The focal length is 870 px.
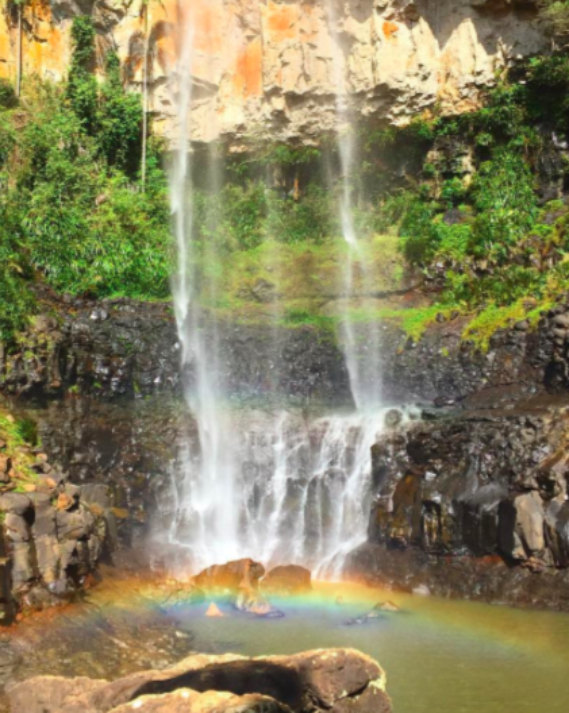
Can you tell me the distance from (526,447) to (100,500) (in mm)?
8154

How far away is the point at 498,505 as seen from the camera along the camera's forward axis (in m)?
16.0

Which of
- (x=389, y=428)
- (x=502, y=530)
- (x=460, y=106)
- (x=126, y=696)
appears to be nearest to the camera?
(x=126, y=696)

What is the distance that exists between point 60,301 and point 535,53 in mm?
17025

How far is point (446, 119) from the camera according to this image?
1160 inches

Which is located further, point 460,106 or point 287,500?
point 460,106

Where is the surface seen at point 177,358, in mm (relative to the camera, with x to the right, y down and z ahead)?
(-2768, 47, 22384)

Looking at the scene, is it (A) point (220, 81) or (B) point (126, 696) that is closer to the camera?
(B) point (126, 696)

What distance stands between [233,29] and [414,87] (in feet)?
23.9

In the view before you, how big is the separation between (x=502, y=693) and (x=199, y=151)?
25331 mm

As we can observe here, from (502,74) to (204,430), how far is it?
16668mm

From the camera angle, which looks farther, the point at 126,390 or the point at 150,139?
the point at 150,139

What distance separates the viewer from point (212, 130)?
31.7 metres

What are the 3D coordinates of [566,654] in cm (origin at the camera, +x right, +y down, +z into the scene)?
(363, 382, 1161)

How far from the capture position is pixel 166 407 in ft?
67.1

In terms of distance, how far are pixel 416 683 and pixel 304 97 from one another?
24.1m

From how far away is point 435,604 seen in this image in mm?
14570

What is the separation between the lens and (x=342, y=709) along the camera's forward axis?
286 inches

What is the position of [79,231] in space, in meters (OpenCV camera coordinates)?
(-6.05, -3.68, 25.11)

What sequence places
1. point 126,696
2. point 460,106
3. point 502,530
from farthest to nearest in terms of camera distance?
1. point 460,106
2. point 502,530
3. point 126,696

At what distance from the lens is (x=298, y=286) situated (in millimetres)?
28618

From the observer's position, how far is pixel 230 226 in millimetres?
30442

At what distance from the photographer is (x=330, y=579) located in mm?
16158
